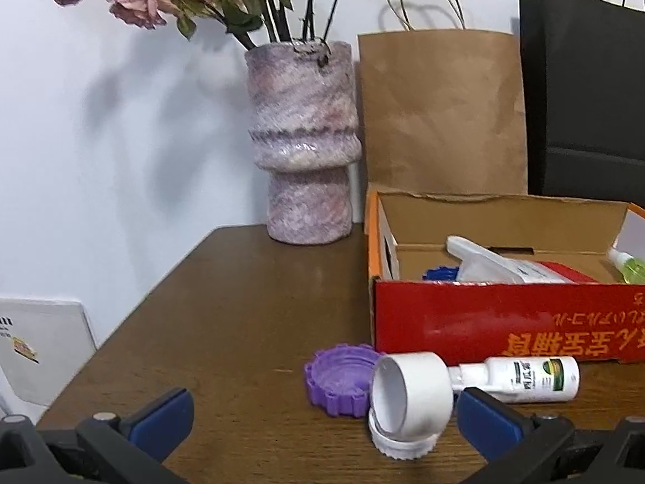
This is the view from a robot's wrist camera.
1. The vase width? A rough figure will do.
approximately 12 centimetres
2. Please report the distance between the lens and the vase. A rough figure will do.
approximately 41 centimetres
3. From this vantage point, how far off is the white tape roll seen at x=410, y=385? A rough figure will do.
approximately 19 centimetres
